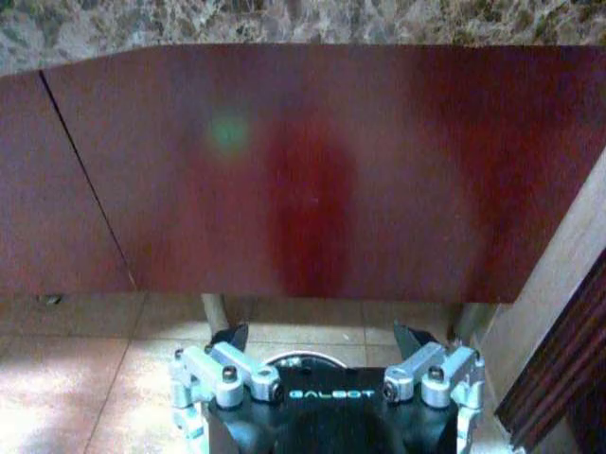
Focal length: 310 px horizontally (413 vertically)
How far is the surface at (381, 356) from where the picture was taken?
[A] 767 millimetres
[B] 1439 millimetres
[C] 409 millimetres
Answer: A
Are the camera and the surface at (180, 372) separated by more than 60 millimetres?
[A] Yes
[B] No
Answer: A
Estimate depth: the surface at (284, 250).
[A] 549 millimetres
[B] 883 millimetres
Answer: A
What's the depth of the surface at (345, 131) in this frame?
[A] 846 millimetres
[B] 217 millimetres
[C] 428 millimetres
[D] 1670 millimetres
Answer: C
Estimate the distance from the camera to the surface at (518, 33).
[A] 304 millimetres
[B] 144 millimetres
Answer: A
